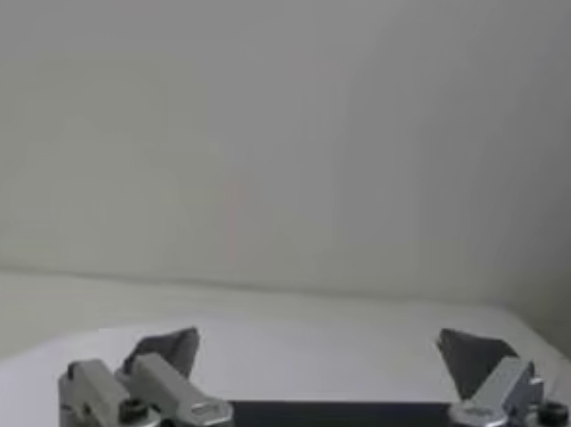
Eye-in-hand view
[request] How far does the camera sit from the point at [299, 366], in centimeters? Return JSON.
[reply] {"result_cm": 48}
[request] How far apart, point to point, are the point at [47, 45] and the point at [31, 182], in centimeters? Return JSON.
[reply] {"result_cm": 13}
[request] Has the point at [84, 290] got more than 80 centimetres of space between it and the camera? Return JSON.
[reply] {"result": false}
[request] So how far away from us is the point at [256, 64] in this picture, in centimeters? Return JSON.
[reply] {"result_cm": 61}
